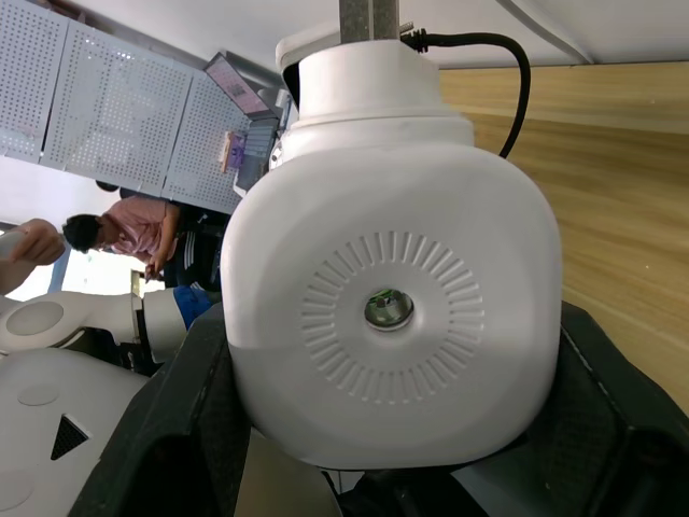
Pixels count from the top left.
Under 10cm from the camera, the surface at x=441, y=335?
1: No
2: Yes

2

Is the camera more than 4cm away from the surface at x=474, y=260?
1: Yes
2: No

1

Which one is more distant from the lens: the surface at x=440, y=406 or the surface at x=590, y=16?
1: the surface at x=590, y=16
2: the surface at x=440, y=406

1

